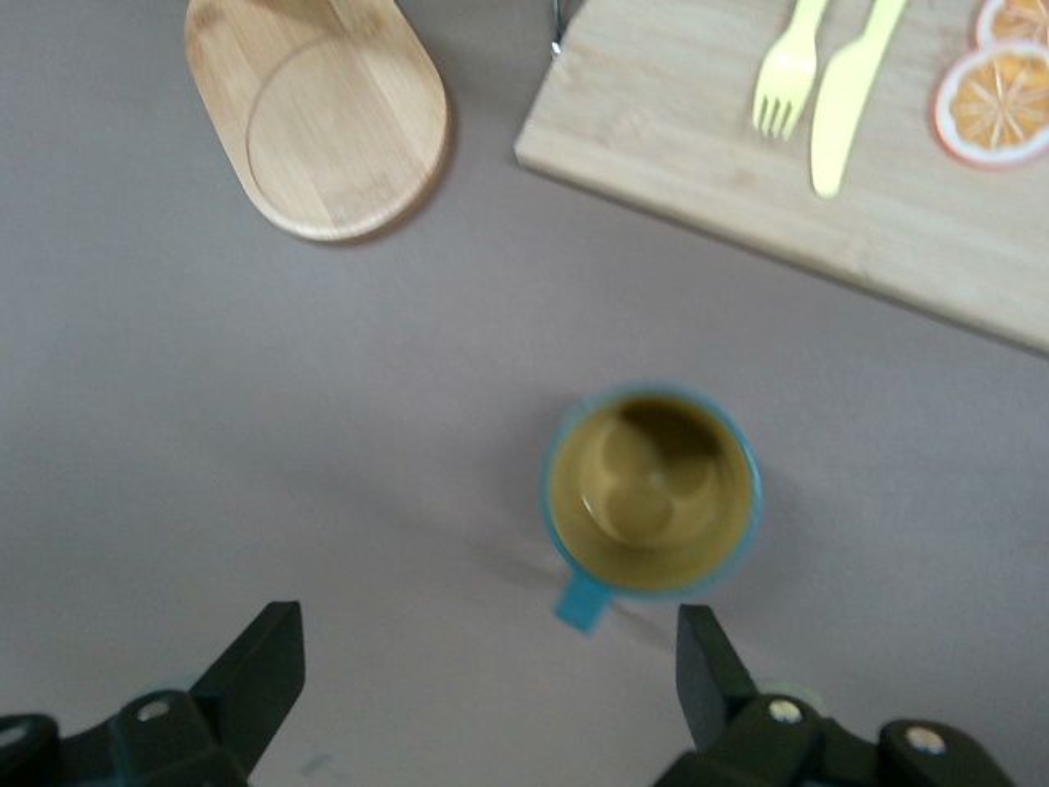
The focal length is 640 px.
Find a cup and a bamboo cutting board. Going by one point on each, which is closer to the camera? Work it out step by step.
Cup: at (649, 474), depth ≈ 28.3 cm
Bamboo cutting board: at (322, 90), depth ≈ 38.0 cm
Comparison: 28.3 < 38.0
Answer: cup
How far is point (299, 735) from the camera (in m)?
0.36
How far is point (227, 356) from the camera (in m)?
0.39
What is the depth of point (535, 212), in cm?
35.9
